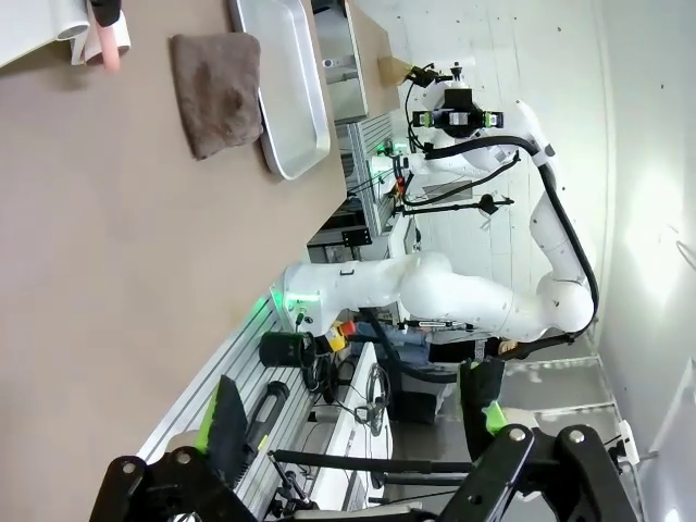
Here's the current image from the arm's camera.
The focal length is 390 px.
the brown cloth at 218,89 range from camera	44.5 cm
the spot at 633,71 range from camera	219.3 cm
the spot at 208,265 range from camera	45.6 cm
